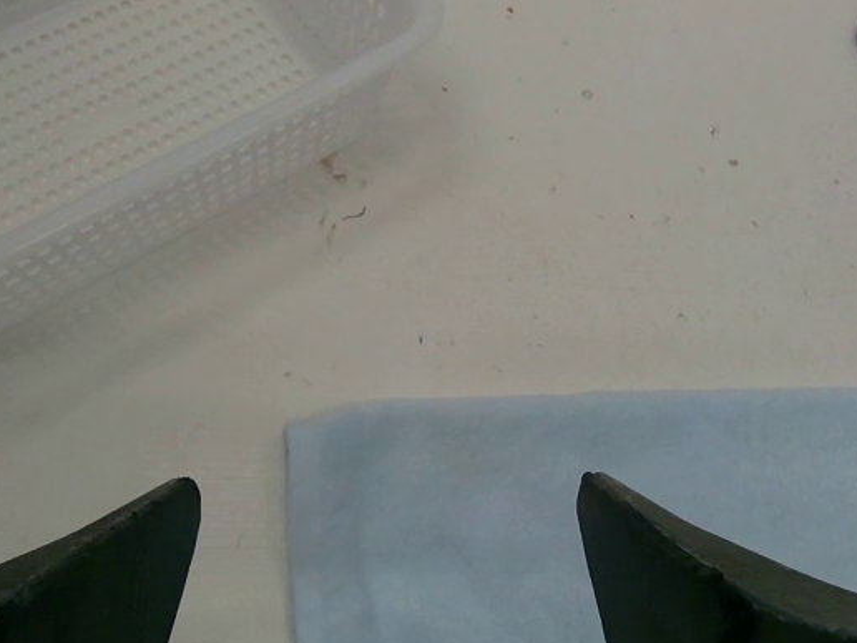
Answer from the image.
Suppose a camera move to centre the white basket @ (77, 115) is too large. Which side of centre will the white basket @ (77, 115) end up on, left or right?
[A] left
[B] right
B
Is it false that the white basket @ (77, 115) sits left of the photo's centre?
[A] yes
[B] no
B
